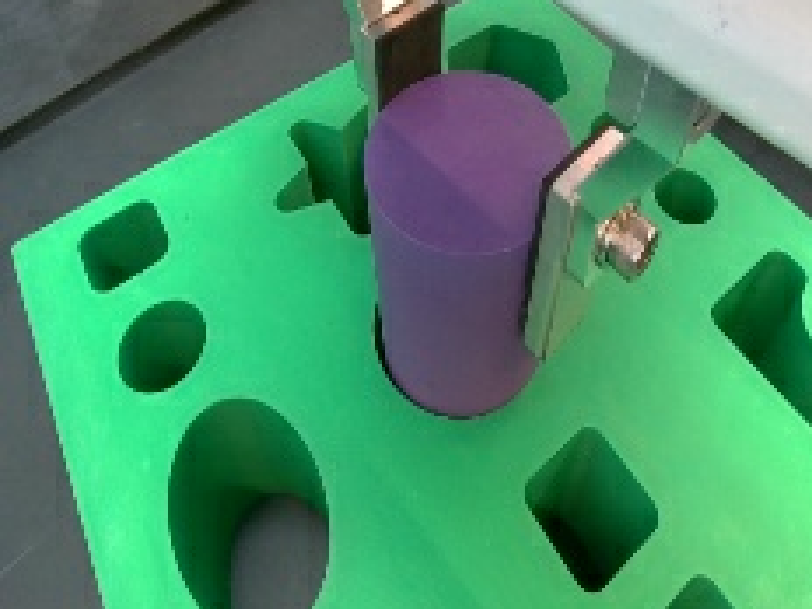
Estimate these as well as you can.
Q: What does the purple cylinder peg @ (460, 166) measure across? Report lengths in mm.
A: roughly 37 mm
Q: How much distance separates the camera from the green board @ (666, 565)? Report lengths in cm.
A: roughly 13.6 cm
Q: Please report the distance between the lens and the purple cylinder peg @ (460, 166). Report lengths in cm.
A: roughly 12.7 cm
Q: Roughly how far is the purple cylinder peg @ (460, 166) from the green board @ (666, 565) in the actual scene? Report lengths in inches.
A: roughly 3.5 in
